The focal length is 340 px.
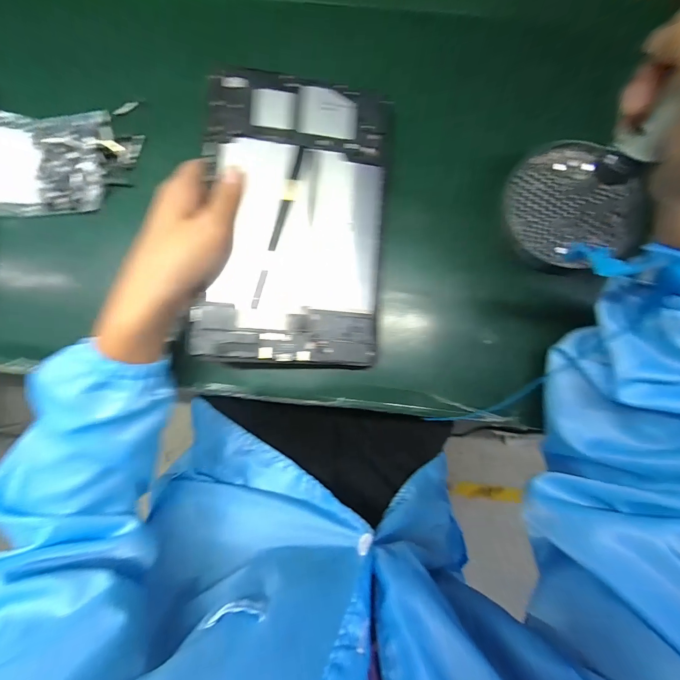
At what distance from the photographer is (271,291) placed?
11.18 inches

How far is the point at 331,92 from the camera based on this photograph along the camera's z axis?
0.293 meters

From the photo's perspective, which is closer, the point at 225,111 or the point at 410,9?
the point at 225,111

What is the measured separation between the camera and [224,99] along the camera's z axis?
11.01 inches

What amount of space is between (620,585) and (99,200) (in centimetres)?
51.5

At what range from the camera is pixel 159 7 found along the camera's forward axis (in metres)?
0.386

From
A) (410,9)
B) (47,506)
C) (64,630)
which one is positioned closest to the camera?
(64,630)

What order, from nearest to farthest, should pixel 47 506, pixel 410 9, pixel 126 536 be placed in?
1. pixel 47 506
2. pixel 126 536
3. pixel 410 9

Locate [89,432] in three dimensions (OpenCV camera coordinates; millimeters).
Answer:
(-180, 67, 243)

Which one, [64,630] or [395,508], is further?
[395,508]

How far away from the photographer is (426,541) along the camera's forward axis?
37.7 cm

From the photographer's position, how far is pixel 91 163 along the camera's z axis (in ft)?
1.032

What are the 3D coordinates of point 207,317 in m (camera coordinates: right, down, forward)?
(-0.107, -0.018, 0.273)

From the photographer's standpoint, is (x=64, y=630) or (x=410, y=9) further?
(x=410, y=9)

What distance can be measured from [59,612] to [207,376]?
0.592ft

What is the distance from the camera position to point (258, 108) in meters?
0.285

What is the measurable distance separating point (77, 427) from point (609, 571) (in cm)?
37.4

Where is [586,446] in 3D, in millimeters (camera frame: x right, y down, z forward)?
(185, 80, 254)

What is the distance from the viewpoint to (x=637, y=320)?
8.66 inches

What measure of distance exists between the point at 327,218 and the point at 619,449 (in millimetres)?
282

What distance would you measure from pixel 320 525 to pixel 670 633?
270mm

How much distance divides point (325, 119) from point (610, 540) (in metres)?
0.387

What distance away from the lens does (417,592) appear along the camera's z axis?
252mm
